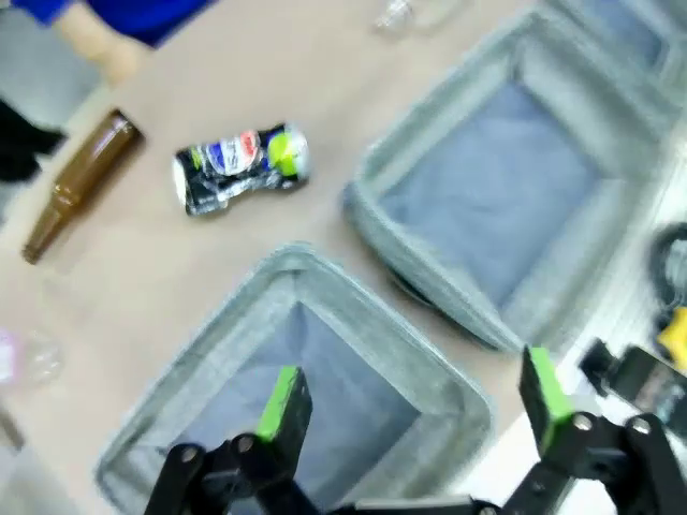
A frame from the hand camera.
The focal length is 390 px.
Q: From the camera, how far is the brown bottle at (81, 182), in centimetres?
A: 33.2
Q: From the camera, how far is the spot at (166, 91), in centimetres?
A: 39.0
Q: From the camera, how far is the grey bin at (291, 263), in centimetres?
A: 30.8
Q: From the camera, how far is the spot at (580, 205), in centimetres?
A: 36.4
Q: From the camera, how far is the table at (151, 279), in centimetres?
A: 35.8
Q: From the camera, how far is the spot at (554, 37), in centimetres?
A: 30.7
